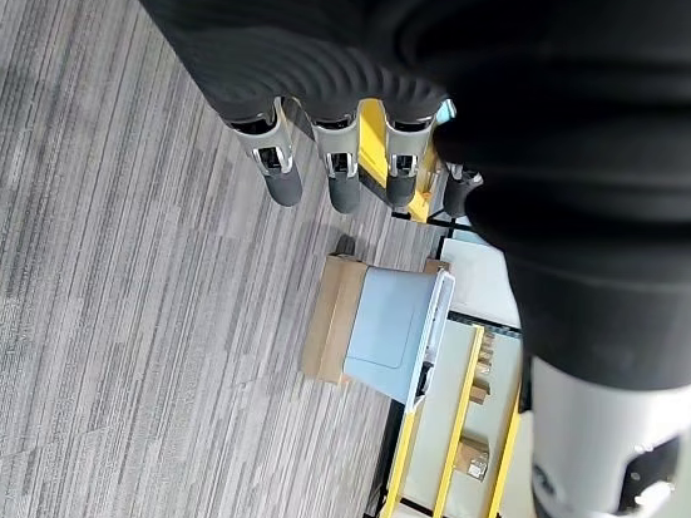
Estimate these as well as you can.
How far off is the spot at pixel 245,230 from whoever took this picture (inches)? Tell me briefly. 34.4 inches or so.
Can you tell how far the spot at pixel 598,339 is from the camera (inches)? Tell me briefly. 2.2 inches, roughly.
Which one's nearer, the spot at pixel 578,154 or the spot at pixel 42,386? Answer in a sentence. I'd say the spot at pixel 578,154.
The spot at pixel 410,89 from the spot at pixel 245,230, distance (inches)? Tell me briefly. Estimated: 31.9 inches.
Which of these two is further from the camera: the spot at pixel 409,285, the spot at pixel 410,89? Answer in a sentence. The spot at pixel 409,285 is further.
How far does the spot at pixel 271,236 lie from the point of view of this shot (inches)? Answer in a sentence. It's 37.7 inches away.
